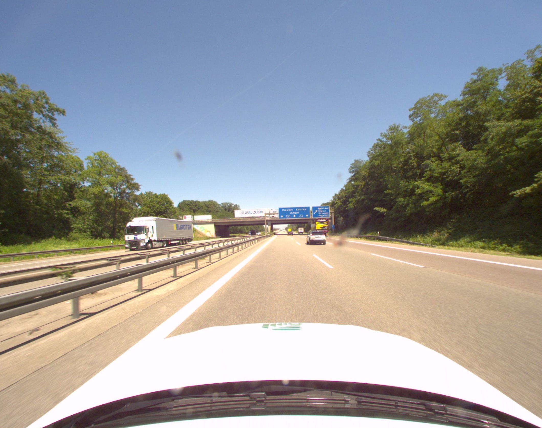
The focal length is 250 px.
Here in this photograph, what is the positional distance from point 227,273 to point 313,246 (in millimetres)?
16653

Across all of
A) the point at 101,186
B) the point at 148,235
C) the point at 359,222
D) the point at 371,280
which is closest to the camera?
the point at 371,280

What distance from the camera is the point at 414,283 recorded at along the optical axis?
22.1ft

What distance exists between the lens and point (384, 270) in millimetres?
8902

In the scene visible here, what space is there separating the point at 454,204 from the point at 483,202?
9.82ft

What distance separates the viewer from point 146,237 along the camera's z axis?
30.8 meters

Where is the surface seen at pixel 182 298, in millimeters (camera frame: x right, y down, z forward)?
(-2017, 1928, 5673)

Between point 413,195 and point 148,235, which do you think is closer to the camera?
point 148,235

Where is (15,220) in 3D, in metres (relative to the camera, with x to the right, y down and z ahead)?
(-37.34, 1.04, 37.80)

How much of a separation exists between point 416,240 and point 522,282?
22.0 meters

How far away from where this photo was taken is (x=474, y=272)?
817 cm

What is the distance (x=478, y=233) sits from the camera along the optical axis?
1996 centimetres

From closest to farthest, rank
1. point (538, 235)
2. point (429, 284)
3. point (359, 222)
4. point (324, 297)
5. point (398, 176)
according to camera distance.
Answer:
point (324, 297) < point (429, 284) < point (538, 235) < point (398, 176) < point (359, 222)

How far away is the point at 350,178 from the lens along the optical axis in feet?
206

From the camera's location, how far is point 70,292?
4.14m

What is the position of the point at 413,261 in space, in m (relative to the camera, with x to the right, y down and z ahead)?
(6.62, 2.22, 11.23)

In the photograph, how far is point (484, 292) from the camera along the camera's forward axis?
18.3ft

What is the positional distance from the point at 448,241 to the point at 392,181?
50.4 feet

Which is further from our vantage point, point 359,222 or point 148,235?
point 359,222

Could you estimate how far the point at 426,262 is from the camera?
36.3 feet

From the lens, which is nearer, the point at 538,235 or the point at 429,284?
the point at 429,284

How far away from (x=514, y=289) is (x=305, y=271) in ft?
18.9

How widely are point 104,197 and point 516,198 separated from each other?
6653cm
